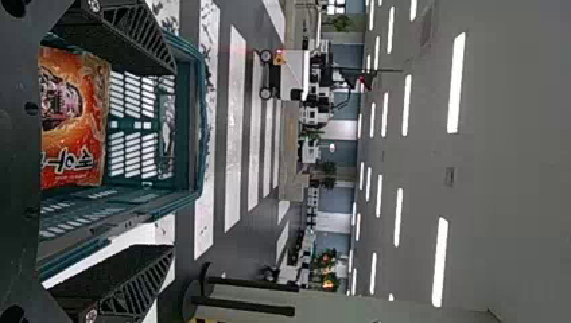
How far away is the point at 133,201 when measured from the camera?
33.4cm

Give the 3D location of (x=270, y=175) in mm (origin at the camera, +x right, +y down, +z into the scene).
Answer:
(-296, 295, 5548)

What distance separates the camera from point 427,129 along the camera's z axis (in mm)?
4860

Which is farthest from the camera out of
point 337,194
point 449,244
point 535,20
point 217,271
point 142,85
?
point 337,194

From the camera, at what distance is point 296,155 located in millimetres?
8179

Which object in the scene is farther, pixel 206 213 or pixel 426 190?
pixel 426 190

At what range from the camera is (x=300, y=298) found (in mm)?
2882

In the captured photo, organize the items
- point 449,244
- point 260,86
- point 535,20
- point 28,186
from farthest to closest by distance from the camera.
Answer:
1. point 260,86
2. point 449,244
3. point 535,20
4. point 28,186

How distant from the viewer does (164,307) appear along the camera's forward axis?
2067mm

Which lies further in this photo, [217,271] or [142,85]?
[217,271]

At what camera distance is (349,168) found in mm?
13979

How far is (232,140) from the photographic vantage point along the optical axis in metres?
3.318

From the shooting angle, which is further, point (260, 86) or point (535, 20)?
point (260, 86)

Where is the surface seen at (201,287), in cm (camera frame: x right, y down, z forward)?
(-77.3, 117.0, 266.7)

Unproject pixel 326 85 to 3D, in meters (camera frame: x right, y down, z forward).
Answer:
(1.380, -2.525, 9.862)

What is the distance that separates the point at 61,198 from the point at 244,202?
362.1cm

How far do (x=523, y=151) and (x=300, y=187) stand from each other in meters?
4.873

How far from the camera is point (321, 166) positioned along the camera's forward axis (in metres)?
13.966

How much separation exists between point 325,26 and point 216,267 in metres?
13.396

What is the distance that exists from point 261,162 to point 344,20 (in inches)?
445.66

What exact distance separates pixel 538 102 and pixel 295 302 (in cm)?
269.1

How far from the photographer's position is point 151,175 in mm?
425

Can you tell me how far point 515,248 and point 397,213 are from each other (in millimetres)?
3924
